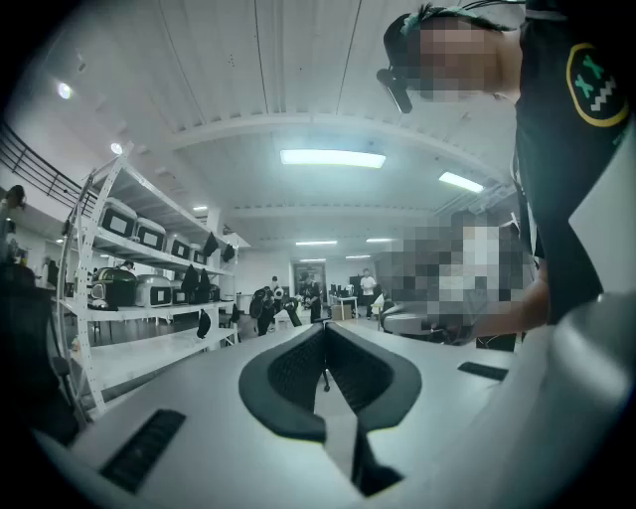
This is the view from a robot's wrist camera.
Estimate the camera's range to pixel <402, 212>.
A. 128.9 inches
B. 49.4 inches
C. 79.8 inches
A
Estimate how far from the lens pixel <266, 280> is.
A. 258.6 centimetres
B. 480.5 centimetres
B
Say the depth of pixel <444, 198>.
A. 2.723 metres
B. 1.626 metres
A
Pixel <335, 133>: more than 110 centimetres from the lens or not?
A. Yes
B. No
A
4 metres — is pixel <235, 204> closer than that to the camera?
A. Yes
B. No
A
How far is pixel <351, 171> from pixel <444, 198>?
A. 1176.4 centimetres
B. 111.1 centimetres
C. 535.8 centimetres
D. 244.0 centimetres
D
